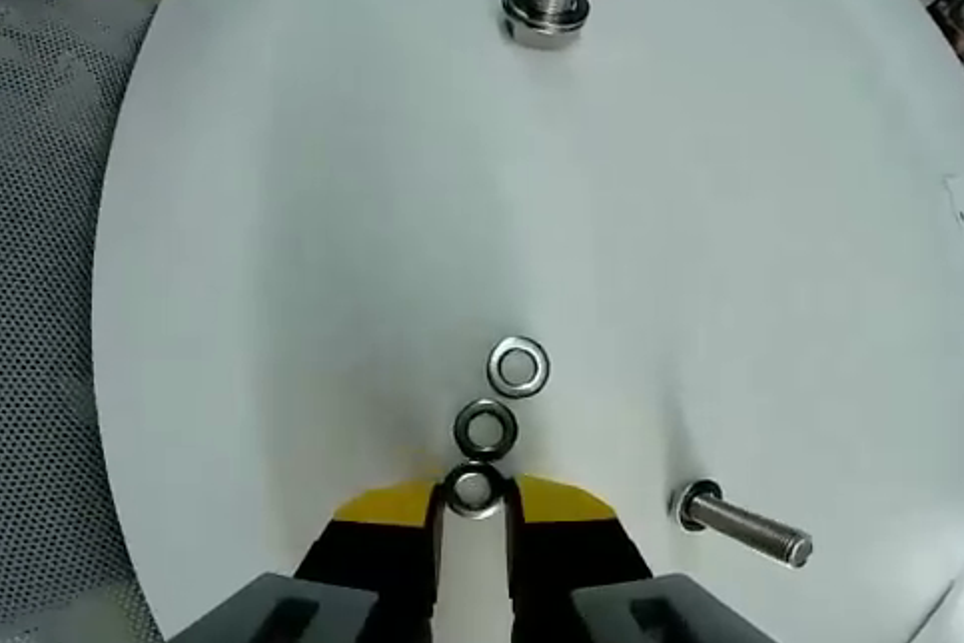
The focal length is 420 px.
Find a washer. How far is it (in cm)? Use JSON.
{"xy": [515, 346], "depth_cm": 13.1}
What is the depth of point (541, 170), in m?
0.144
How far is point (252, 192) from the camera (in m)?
0.143
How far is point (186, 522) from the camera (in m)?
0.118
